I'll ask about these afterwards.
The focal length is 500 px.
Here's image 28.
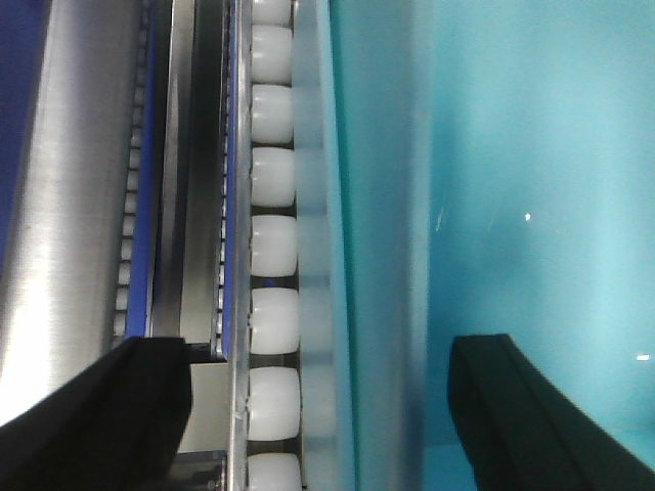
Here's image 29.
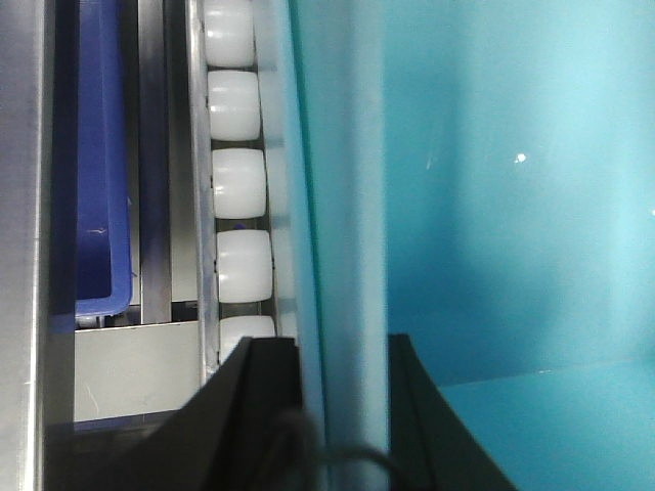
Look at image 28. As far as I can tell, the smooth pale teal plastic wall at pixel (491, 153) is 22 cm from the camera.
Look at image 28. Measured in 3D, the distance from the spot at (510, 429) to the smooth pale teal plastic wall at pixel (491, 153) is 16 cm.
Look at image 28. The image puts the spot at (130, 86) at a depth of 24 cm.
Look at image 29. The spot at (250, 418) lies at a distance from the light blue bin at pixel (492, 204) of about 16 cm.
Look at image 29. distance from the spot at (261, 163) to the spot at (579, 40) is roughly 14 cm
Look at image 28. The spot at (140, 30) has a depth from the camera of 26 cm.
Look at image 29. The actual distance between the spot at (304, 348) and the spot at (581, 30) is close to 19 cm.
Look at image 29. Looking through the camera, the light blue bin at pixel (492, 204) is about 22 cm away.
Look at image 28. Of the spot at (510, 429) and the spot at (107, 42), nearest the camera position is the spot at (510, 429).
